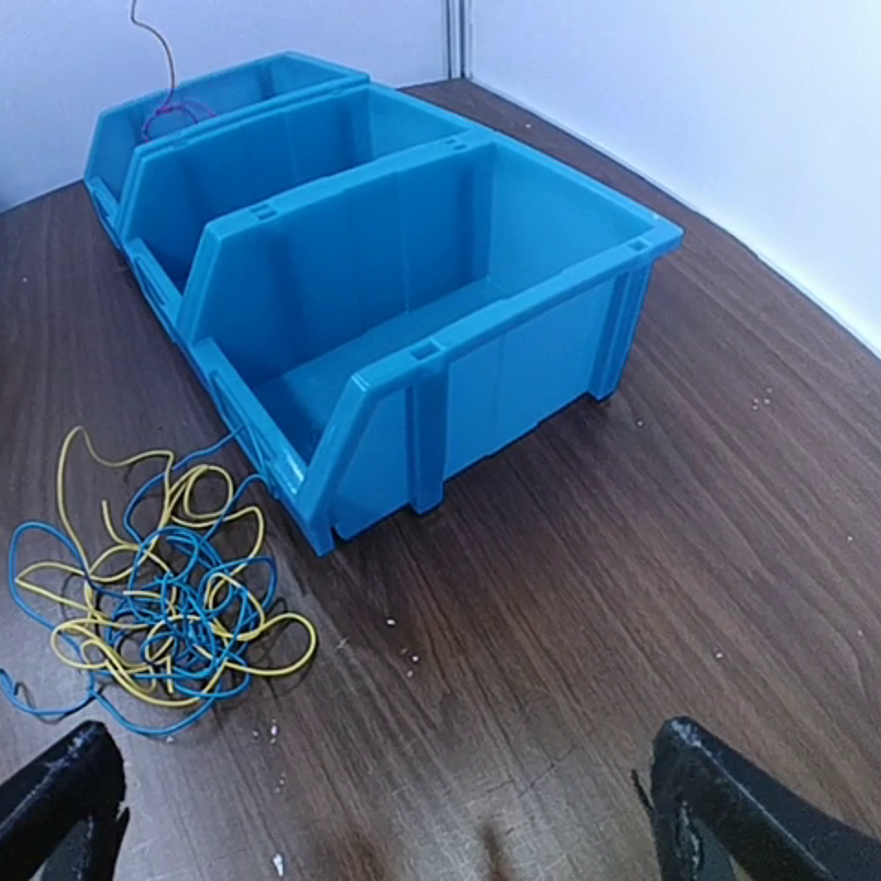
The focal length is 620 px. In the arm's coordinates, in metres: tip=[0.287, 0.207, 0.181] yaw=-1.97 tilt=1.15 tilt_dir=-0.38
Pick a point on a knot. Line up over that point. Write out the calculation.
Knot: at (173, 623)
Spot straight below the gripper: (406, 846)
Gap right in the image: about -0.109 m
Gap up in the image: about 0.102 m
Image right, in the arm's axes = (cos(yaw), sin(yaw)) = (cos(-1.97), sin(-1.97)) = (-0.389, -0.921)
Image up, in the arm's axes = (-sin(yaw), cos(yaw)) = (0.921, -0.389)
Move = gap right * image right + gap up * image up = -0.109 * (-0.389, -0.921) + 0.102 * (0.921, -0.389) = (0.136, 0.061) m
New position = tip + move = (0.287, 0.207) + (0.136, 0.061) = (0.423, 0.268) m
Length of the move = sqrt(0.136^2 + 0.061^2) = 0.149 m
Lined up to begin with (within 0.02 m)? 0.149 >= 0.02, so no
